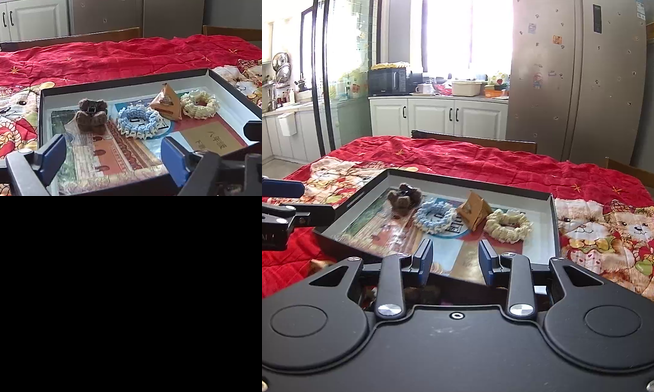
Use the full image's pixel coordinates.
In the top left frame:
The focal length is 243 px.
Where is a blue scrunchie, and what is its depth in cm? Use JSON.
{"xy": [153, 127], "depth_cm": 33.0}
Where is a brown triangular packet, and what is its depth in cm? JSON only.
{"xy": [166, 102], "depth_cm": 35.6}
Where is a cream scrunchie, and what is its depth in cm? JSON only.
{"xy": [203, 112], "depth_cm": 35.8}
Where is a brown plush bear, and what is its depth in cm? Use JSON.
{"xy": [92, 114], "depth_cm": 33.1}
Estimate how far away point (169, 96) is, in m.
0.35
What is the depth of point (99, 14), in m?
1.44
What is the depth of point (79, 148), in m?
0.31
